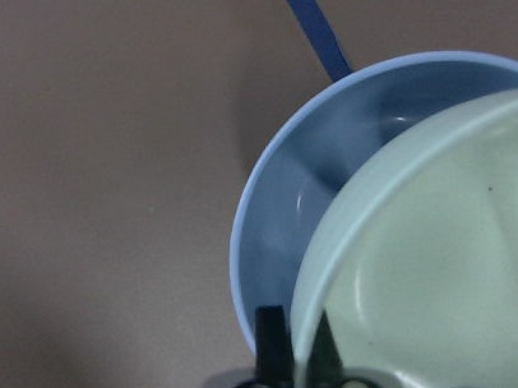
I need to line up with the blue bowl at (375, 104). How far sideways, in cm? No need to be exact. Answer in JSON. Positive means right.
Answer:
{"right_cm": 4}
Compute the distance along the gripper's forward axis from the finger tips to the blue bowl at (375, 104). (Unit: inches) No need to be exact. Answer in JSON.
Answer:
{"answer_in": 3}
